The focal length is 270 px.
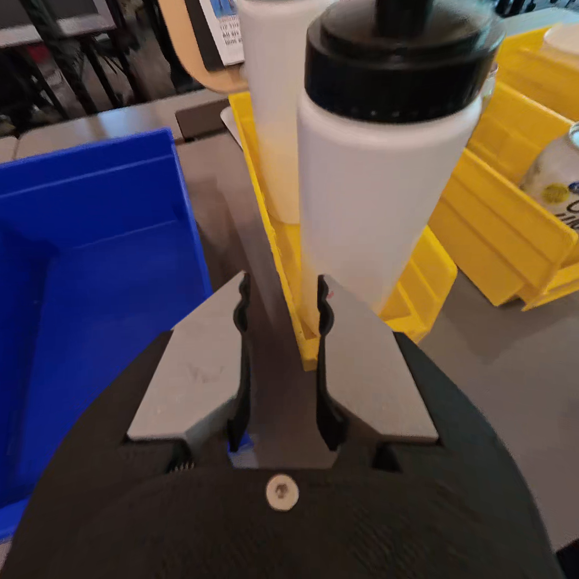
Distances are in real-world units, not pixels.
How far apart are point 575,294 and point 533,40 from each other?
0.34 m

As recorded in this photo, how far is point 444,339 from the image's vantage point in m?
0.25

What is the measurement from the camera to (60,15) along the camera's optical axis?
536 millimetres

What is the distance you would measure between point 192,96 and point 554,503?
0.73m

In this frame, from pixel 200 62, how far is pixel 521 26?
788 millimetres

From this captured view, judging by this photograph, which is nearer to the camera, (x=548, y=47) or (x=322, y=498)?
(x=322, y=498)

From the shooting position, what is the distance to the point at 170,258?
318mm

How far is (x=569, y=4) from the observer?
2699 millimetres

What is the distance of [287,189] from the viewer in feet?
0.95

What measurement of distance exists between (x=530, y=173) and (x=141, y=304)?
365 millimetres

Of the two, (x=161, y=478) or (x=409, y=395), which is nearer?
(x=161, y=478)

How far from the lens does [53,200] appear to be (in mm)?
289

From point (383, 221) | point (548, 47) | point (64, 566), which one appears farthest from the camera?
point (548, 47)

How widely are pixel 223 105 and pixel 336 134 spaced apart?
518mm

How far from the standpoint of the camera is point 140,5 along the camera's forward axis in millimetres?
3251

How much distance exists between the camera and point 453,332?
0.832 ft

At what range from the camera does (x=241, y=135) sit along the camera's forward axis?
26.8 cm

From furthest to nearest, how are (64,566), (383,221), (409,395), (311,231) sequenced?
(311,231)
(383,221)
(409,395)
(64,566)

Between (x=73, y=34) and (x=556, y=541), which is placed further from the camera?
(x=73, y=34)

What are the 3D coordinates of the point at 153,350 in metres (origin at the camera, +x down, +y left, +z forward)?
(0.019, 0.042, 0.084)

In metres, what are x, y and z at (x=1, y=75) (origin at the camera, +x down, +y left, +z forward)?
(-1.037, 1.405, 1.362)

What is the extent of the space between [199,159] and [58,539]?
1.519 feet

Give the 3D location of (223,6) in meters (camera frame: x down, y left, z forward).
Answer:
(-0.284, 0.066, 0.288)
